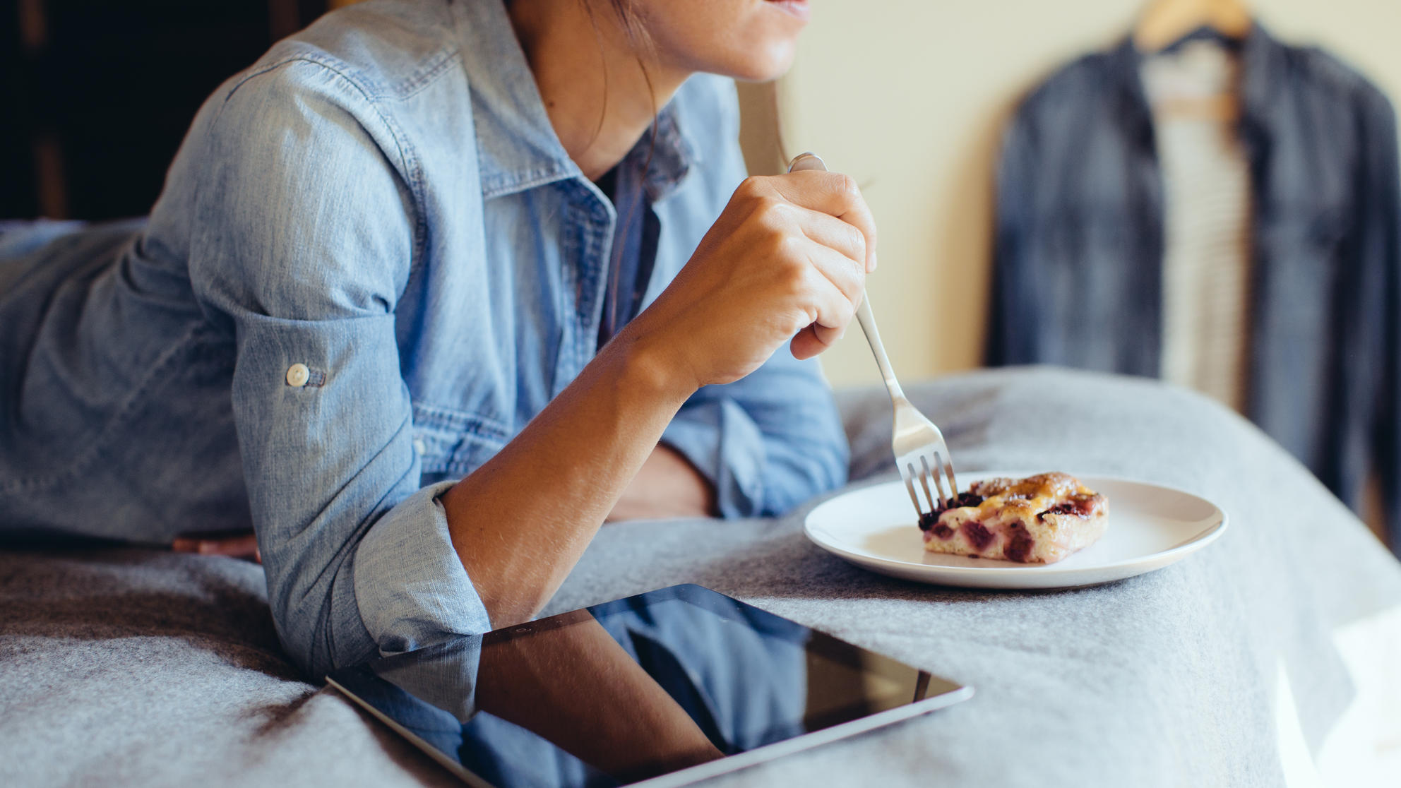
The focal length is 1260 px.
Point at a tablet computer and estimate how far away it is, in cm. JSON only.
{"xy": [636, 691], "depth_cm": 52.4}
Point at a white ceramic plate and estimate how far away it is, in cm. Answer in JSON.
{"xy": [1103, 561], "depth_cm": 63.2}
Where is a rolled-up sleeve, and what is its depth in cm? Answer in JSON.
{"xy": [325, 365], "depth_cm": 65.2}
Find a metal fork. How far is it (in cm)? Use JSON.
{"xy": [909, 422], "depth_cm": 71.6}
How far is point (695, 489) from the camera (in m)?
0.94
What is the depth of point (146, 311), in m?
0.82
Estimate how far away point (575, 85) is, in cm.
84.3
